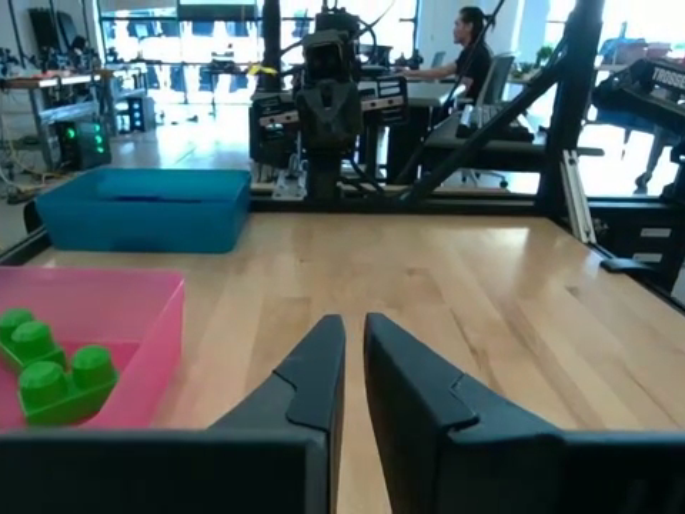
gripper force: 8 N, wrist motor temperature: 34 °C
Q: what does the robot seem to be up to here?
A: it looks set up to move toy blocks between two bins, though it isn't holding anything yet.
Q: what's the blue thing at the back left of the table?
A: an open plastic bin
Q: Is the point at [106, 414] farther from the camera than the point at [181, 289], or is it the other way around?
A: The point at [181, 289].
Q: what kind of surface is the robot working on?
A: it's a light wooden tabletop.
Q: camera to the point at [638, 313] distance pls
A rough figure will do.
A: 484 millimetres.
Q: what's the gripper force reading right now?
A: the gripper force reads 8 N.
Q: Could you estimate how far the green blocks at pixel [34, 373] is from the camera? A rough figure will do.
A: 292 millimetres.
